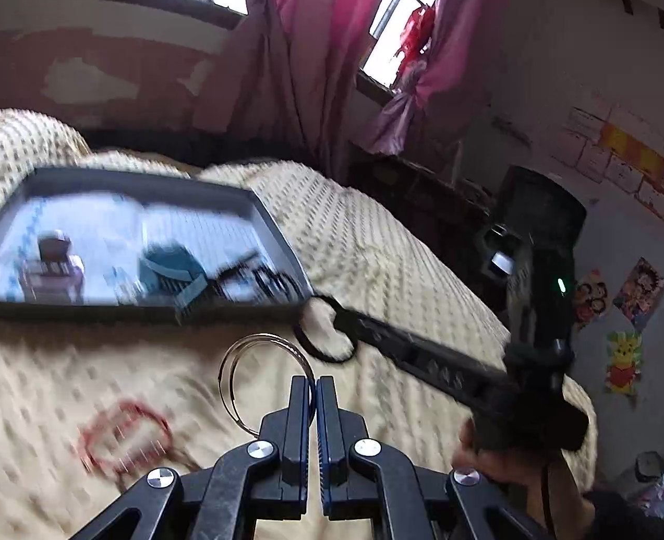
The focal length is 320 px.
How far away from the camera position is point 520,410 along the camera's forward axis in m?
0.125

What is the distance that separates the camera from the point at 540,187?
1137mm

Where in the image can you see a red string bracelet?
[125,436]

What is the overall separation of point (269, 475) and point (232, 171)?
2.011 ft

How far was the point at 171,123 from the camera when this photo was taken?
994 mm

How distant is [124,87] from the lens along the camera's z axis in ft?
2.677

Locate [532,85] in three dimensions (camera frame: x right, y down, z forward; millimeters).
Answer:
(1358, -1278, 1585)

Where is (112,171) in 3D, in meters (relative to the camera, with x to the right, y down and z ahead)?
(-0.293, -0.144, 0.350)

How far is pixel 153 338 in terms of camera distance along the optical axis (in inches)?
8.92

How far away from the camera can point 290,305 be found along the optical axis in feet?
1.044

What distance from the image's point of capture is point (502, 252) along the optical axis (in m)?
1.293

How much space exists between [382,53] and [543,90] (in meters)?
1.229

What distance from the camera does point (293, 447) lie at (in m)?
0.077

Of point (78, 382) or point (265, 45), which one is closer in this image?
point (78, 382)

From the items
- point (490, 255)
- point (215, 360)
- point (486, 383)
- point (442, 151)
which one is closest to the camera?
point (486, 383)

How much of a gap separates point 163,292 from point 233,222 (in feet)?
0.715

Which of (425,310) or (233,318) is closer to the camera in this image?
(233,318)

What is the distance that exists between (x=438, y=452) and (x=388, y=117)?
1.485 m
